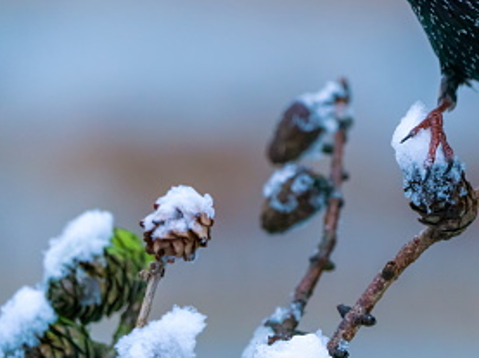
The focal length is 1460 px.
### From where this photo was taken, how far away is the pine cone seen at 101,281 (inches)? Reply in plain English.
16.9 inches or so.

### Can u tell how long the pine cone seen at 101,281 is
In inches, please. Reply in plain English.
Somewhere around 1.2 inches.

